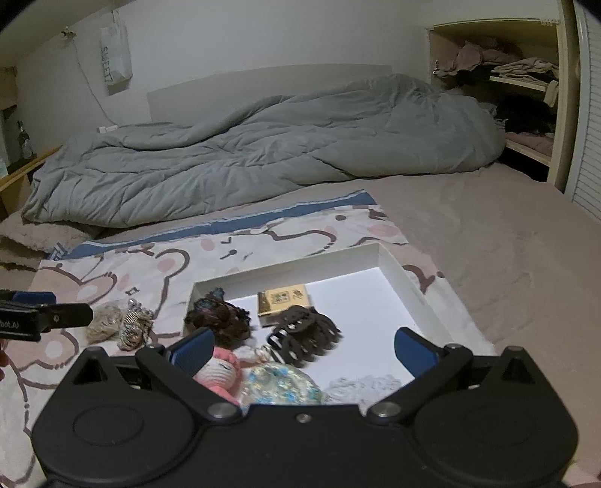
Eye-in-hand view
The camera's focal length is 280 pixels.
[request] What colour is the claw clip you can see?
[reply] Dark brown or black.
[request] From where this photo was taken, how far away is the white tray floor seen at (361, 300)? No need to be exact.
[reply] 42 cm
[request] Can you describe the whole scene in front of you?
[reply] I'm looking at a bed in a bedroom, with a rumpled duvet pushed towards the headboard and a patterned cloth spread nearer to me. On the cloth is an open tray holding a claw clip, a small box and some other small items, with a few more things lying outside it. Shelves of folded fabric stand in the corner on the right, and a bag hangs on the wall on the left.
[request] Between the spot at pixel (290, 71) and the spot seen at (280, 385), what's the distance? No need to be exact.
[reply] 124 cm
[request] The spot seen at (280, 385) is how far from the camera? No need to be exact.
[reply] 28 cm
[request] farther from camera: the spot at pixel (117, 256) or the white scrunchie seen at (363, 387)?
[reply] the spot at pixel (117, 256)
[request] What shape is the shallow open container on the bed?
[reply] It is rectangular, with low straight sides.
